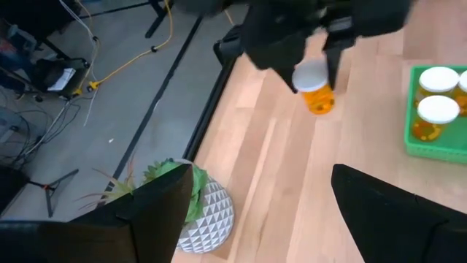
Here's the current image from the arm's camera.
How far above or below the gripper's pointing line does the cap at (x=310, y=73) sit in the in-hand camera in centimeters? A rough figure will do.
Up 3cm.
How far the fingers are from the pill bottle at (x=438, y=109) in centimeters? A rough figure will do.
36cm.
How far from the tips of my gripper is the green basket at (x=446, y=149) in centimeters? A rough figure will do.
36cm.
State whether the cap at (x=310, y=73) appears left or right of the gripper.
Right.
how much further does the gripper need to advance to be level with the cap at (x=310, y=73)
Measure in centimeters. A rough figure will do.
20cm.
